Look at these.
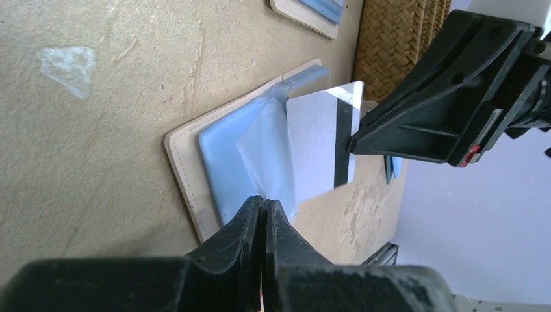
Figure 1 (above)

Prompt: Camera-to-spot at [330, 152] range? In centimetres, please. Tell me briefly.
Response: Somewhere near 20.1 cm.

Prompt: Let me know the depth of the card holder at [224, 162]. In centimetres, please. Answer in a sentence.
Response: It's roughly 15.4 cm from the lens.

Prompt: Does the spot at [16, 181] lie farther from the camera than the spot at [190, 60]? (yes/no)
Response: No.

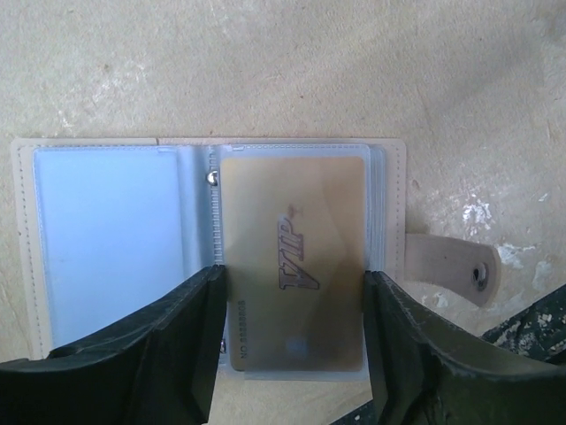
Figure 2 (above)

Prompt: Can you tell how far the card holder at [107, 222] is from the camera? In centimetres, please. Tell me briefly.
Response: Looks like 16.2 cm.

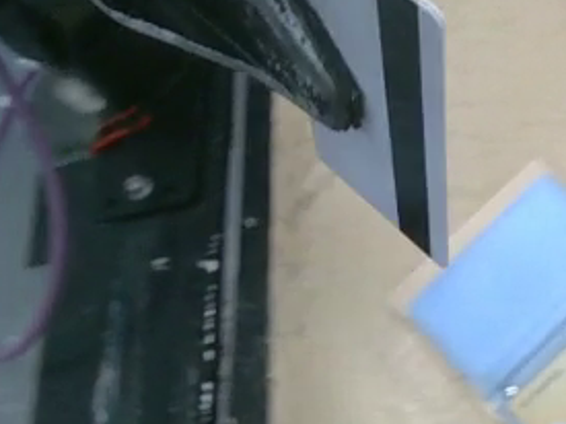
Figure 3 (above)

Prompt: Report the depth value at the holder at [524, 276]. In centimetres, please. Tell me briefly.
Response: Somewhere near 41.4 cm.

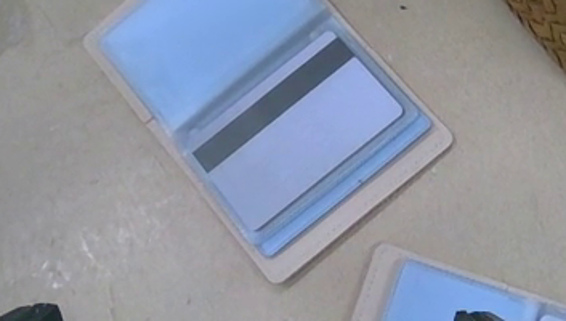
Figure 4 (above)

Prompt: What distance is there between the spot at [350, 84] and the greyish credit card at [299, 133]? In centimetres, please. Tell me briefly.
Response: About 3.2 cm, straight-line.

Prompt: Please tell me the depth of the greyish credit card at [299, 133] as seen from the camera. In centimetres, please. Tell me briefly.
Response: Roughly 31.5 cm.

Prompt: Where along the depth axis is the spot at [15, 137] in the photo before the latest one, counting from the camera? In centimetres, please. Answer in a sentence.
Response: It's roughly 64.0 cm from the lens.

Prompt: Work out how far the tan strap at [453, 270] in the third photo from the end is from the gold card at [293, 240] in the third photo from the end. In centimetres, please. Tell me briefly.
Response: Close to 6.5 cm.

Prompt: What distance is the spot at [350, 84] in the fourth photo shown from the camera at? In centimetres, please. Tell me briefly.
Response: 31.7 cm.

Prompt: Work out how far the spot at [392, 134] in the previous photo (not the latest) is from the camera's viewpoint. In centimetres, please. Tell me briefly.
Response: About 21.2 cm.

